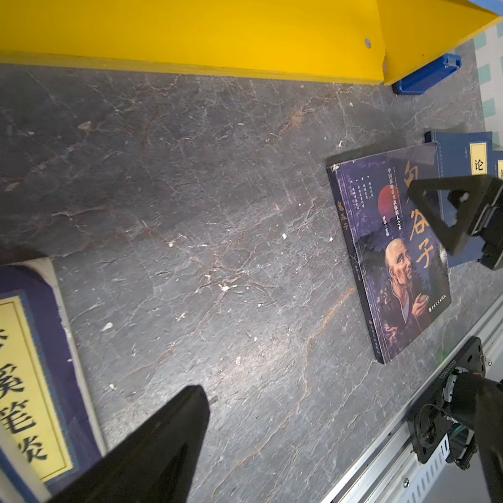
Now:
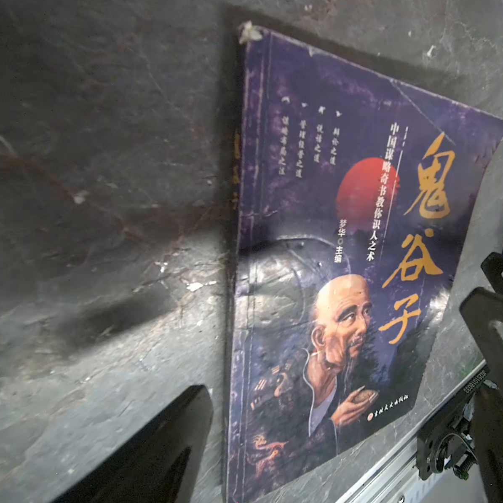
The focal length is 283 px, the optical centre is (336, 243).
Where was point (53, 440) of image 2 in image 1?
[159, 381]
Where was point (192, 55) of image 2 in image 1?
[217, 172]
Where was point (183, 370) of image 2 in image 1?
[224, 340]
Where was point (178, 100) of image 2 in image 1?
[212, 192]
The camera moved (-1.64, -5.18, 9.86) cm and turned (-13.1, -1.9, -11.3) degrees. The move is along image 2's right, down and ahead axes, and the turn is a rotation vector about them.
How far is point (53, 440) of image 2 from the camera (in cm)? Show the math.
Match in image 1: (159, 381)
Lens distortion: small, but non-square pixels can throw off triangulation
Depth by eye ≈ 10.5 cm
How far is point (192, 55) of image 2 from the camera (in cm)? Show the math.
Match in image 1: (217, 172)
Lens distortion: small, but non-square pixels can throw off triangulation
Depth by eye ≈ 10.0 cm
